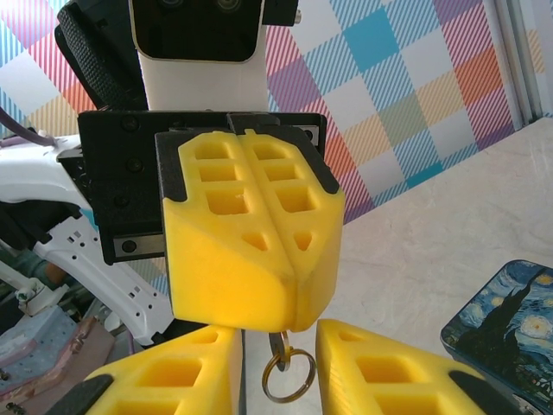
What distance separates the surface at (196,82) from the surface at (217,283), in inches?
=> About 3.6 in apart.
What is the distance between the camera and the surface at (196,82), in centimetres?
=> Around 13.8 cm.
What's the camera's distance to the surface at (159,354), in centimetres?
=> The surface at (159,354) sits about 7.2 cm away.
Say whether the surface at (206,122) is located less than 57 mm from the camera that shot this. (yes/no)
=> No.
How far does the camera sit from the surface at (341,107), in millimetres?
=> It's 699 mm away.
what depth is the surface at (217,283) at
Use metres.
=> Approximately 0.080 m.
